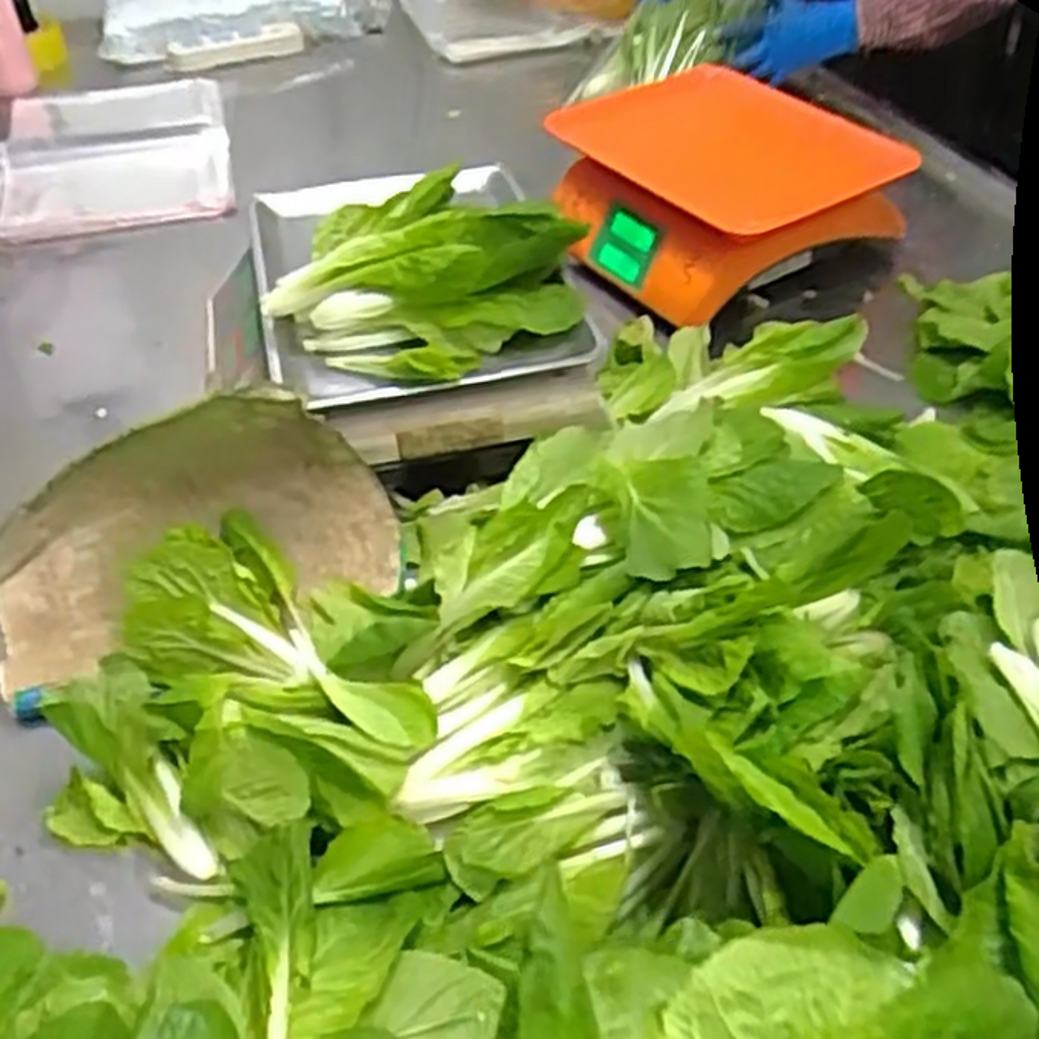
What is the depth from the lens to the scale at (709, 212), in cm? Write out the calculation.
Edges: (568, 169), (919, 169)
Actual size across the line of sight ≈ 33.8 cm
Size in the image = 919 − 568 = 351 px
Focal length ≈ 1080 px
Distance = focal length × actual size / size in the image = 1080 × 33.8 / 351 = 104.0 cm
